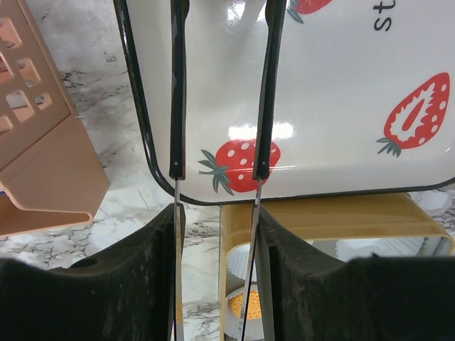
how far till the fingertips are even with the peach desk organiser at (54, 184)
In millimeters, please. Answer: The peach desk organiser at (54, 184) is 16 millimeters ahead.
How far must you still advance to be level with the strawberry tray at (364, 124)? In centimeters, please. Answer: About 8.4 centimeters along the axis.
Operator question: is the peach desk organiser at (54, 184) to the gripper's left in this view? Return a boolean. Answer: true
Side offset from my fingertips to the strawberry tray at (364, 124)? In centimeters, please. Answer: For the strawberry tray at (364, 124): 11.0 centimeters to the right.
